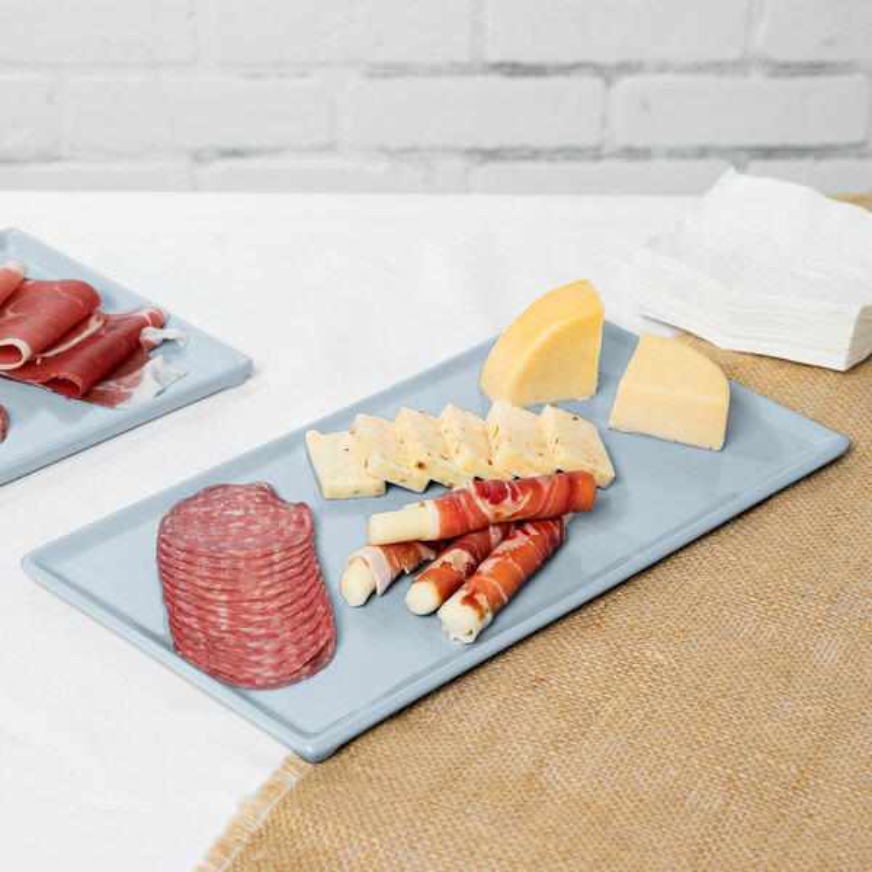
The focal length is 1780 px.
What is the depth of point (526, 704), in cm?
89.3
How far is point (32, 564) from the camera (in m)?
0.950
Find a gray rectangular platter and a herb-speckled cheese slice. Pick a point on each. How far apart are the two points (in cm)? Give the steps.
Gray rectangular platter: at (406, 638), depth ~ 92.3 cm
Herb-speckled cheese slice: at (576, 443), depth ~ 104.3 cm
Difference in the image plane ~ 14.0 cm
Depth difference = 104.3 - 92.3 = 12.0 cm
Straight-line distance = sqrt(difference in the image plane**2 + depth difference**2) = sqrt(14.0**2 + 12.0**2) = 18.4 cm
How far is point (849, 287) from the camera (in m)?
1.183
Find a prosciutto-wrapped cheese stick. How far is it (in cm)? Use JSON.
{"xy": [483, 506], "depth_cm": 96.2}
